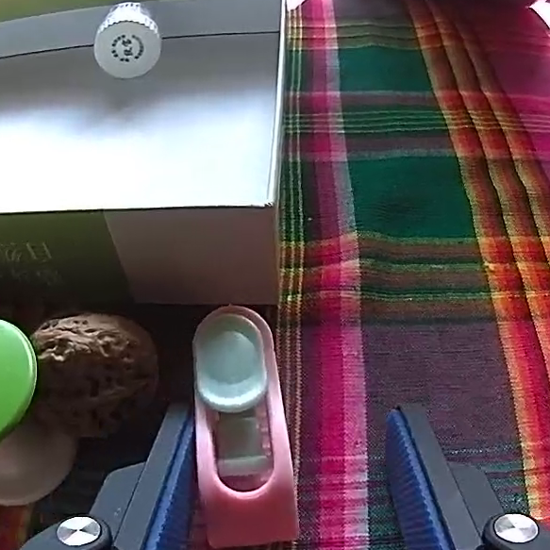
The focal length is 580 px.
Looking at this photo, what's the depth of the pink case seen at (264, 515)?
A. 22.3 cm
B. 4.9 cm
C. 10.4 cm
C. 10.4 cm
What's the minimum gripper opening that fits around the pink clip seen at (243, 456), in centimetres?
1.7 cm
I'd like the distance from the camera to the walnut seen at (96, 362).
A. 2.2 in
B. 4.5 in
B. 4.5 in
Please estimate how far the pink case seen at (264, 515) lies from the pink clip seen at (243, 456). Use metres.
0.012 m
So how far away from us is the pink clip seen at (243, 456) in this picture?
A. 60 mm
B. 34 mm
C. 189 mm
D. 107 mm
D. 107 mm
